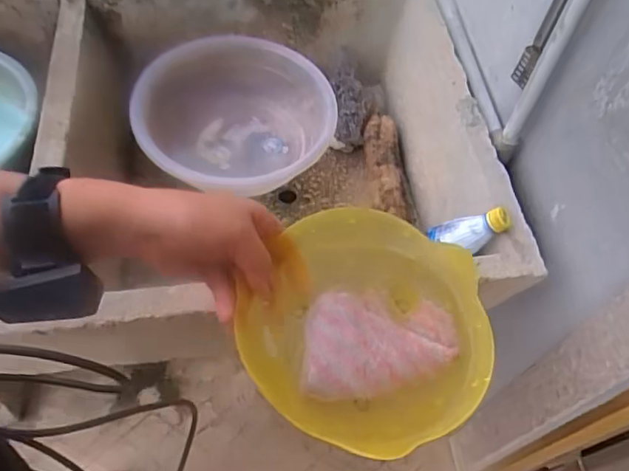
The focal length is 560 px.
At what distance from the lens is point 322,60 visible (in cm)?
116.8

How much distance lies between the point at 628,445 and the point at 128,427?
3.345 ft

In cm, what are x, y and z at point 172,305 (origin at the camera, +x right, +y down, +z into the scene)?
(-16.6, 8.2, 66.5)

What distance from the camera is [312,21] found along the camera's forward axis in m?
1.072

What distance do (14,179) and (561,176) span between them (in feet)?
2.228

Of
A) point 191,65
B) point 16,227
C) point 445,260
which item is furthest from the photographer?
point 191,65

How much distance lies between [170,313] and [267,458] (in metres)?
0.775

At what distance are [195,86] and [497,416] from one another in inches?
34.93

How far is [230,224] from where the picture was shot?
0.394 metres

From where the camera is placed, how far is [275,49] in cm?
107.4

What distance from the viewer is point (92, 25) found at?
0.996m

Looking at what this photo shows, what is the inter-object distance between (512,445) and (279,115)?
2.502 feet

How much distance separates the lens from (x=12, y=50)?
37.65 inches

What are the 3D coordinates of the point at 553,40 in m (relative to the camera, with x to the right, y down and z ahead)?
(0.309, -0.251, 0.713)

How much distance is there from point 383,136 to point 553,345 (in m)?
0.457

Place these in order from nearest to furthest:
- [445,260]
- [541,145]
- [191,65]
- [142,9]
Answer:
[445,260] < [541,145] < [142,9] < [191,65]

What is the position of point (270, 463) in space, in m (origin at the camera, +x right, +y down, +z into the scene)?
(-0.102, 0.523, 1.308)

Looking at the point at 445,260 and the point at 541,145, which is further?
the point at 541,145

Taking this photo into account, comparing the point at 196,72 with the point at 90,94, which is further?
the point at 196,72

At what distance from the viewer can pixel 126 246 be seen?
39.5cm

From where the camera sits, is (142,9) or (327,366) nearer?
(327,366)

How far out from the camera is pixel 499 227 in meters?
0.738

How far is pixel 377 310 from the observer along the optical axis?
1.445 ft
